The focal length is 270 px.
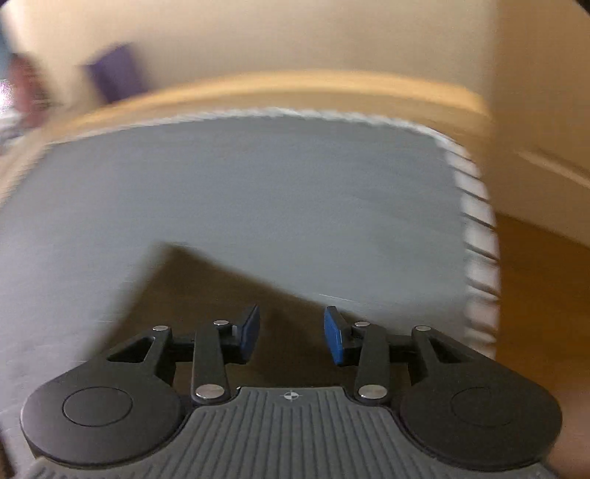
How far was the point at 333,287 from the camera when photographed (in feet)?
0.54

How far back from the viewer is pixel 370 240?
0.599ft

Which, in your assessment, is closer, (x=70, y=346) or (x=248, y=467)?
(x=248, y=467)

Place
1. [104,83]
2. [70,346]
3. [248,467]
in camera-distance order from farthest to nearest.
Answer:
[104,83], [70,346], [248,467]

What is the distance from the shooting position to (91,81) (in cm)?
66.9

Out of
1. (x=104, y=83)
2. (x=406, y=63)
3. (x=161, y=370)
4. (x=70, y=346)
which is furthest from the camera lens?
(x=104, y=83)

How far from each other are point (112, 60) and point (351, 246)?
1.11 metres

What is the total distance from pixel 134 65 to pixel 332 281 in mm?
1133

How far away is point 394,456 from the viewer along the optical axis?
1.36 inches

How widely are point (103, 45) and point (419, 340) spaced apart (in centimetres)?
141.7

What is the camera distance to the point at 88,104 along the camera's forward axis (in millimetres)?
937

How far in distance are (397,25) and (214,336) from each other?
2.428 feet

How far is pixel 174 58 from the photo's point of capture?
2.437 feet

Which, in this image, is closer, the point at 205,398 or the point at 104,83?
the point at 205,398

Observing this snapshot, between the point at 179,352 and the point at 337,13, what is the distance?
75.9cm

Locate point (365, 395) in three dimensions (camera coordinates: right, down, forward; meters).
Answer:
(0.017, 0.034, 0.053)

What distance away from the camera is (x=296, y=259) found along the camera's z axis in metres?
0.18

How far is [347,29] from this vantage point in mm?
524

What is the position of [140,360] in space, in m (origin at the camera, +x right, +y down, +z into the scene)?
(-0.046, 0.036, 0.071)

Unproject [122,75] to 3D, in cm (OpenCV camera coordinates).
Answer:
(-63.0, -64.0, 74.7)

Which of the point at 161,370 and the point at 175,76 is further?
the point at 175,76

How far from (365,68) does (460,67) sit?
25.6 centimetres

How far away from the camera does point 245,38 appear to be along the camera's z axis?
629mm
